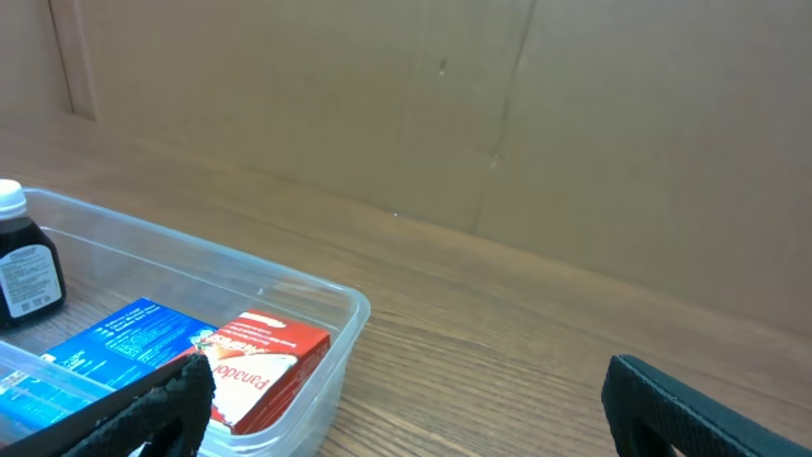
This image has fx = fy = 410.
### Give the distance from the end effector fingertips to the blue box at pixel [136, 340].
278 millimetres

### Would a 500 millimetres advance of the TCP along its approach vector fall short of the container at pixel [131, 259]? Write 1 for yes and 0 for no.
0

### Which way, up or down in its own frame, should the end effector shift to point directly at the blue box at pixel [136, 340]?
Down

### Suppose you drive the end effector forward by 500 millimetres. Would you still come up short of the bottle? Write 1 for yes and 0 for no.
0

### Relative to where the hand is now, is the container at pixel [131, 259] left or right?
Left

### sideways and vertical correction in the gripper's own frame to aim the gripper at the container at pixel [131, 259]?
Left by 223 millimetres, down by 92 millimetres

